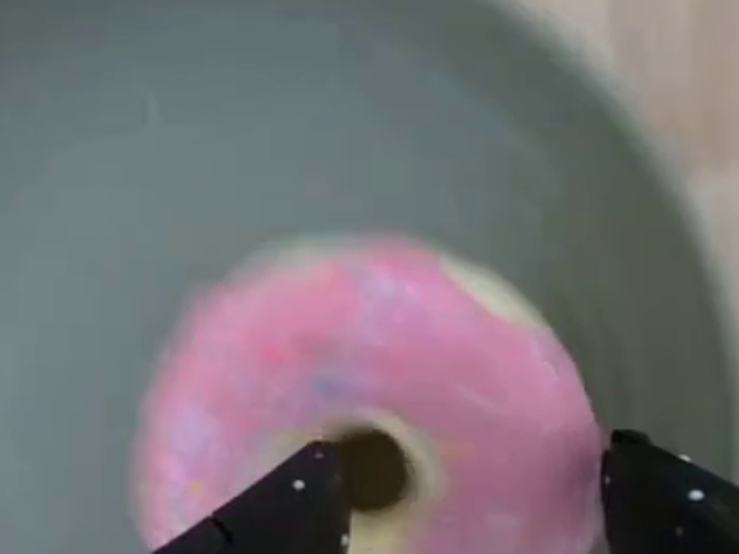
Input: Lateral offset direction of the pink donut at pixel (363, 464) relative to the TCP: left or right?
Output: left
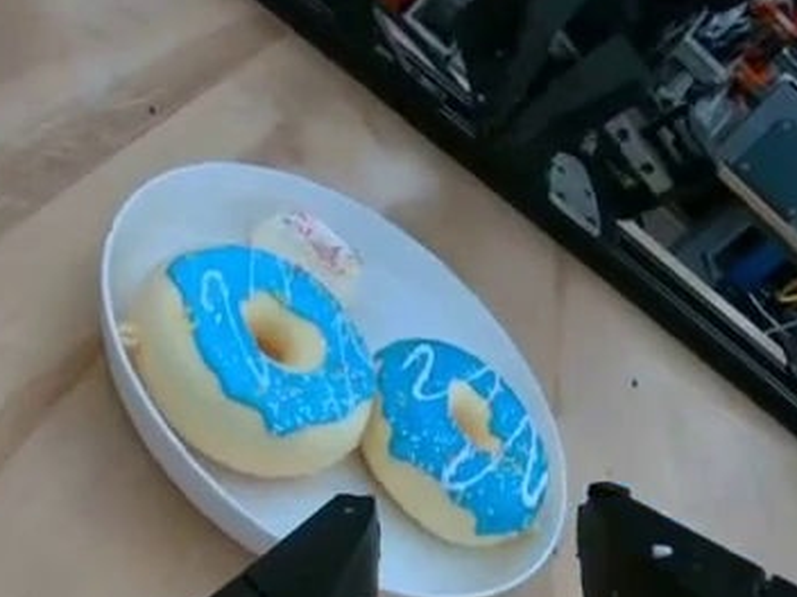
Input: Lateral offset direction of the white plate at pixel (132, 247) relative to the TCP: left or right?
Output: left
